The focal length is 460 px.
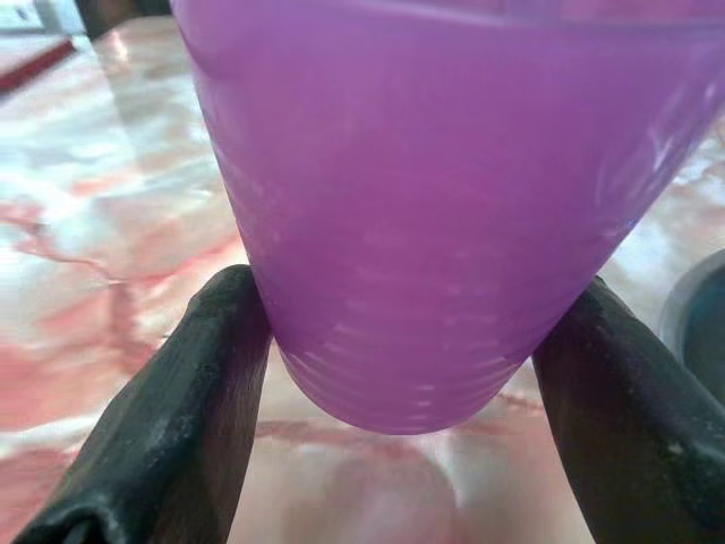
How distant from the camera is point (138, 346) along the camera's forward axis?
183mm

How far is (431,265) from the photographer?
5.6cm

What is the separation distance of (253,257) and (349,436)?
0.316ft

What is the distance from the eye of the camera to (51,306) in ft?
0.670

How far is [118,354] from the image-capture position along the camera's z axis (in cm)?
18.1

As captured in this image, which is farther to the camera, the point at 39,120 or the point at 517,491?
the point at 39,120

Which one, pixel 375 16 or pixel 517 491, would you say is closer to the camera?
pixel 375 16

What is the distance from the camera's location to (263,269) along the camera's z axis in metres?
0.070

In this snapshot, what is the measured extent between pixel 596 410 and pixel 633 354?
0.010 metres

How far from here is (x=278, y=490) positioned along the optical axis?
0.136m

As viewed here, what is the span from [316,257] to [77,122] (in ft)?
1.366

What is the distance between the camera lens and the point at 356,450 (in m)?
0.145

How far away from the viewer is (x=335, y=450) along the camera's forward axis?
145mm

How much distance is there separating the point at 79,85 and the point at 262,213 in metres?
0.521

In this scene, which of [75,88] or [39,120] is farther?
[75,88]

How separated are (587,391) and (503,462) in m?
0.081

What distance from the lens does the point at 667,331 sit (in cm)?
16.8

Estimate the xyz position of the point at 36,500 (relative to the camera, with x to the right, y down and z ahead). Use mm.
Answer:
(-97, 69, 137)

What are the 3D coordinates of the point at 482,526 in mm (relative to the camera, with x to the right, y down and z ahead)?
(32, 70, 126)

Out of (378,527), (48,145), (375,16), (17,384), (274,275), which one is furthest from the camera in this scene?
(48,145)

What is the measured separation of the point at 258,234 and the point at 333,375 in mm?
31

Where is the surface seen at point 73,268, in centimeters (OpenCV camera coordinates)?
(-14.3, 0.0, 22.6)

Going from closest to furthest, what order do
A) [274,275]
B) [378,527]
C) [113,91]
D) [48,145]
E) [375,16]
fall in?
1. [375,16]
2. [274,275]
3. [378,527]
4. [48,145]
5. [113,91]
